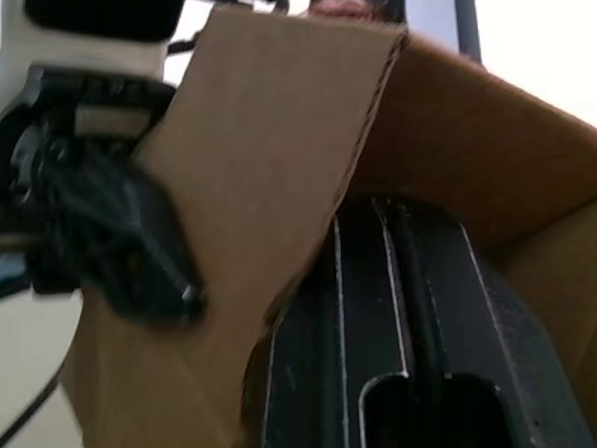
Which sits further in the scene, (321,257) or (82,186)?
(82,186)

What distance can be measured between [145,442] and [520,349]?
0.07 meters

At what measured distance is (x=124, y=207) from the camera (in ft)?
0.37

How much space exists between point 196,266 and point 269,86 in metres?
0.03

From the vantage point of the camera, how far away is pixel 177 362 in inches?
3.90

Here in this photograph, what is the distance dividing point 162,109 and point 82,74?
2.1 centimetres

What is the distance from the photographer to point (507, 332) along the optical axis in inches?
2.47

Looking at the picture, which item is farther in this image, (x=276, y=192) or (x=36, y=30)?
(x=36, y=30)

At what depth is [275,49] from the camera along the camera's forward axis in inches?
3.54

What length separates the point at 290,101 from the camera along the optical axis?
0.269ft

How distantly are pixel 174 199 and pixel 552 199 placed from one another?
0.07 m

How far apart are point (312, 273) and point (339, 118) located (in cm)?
2.0

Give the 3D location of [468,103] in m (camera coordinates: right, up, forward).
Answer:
(0.024, 0.017, 0.081)

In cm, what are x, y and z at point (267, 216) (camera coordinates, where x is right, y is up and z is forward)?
(-0.4, 0.1, 8.1)

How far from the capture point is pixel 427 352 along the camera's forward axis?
61mm

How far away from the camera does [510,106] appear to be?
0.08 meters

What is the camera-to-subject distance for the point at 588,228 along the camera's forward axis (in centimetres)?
9.9

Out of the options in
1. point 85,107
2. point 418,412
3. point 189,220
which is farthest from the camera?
point 85,107

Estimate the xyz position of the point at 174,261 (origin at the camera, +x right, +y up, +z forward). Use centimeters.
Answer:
(-2.0, -0.6, 9.9)

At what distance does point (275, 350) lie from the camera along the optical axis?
6.4 cm

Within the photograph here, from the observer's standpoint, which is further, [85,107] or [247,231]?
[85,107]

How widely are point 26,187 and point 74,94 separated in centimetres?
3.3

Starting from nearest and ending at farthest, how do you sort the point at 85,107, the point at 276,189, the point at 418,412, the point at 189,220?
the point at 418,412, the point at 276,189, the point at 189,220, the point at 85,107
